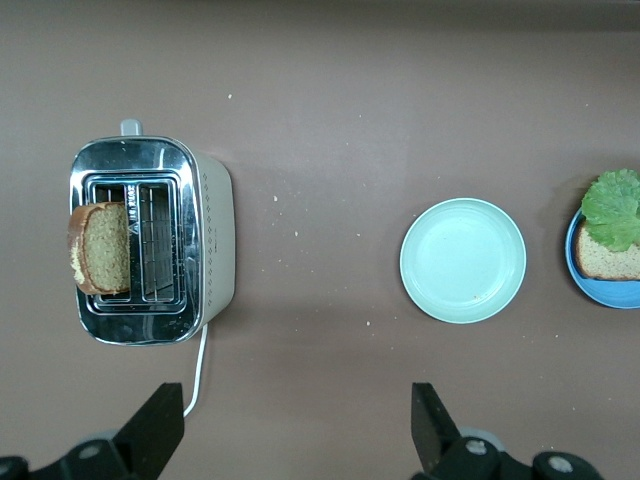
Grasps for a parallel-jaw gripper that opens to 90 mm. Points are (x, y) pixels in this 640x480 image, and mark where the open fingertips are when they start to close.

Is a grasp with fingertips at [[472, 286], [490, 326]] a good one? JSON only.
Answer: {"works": true}

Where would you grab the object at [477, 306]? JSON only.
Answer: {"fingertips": [[392, 283], [441, 272]]}

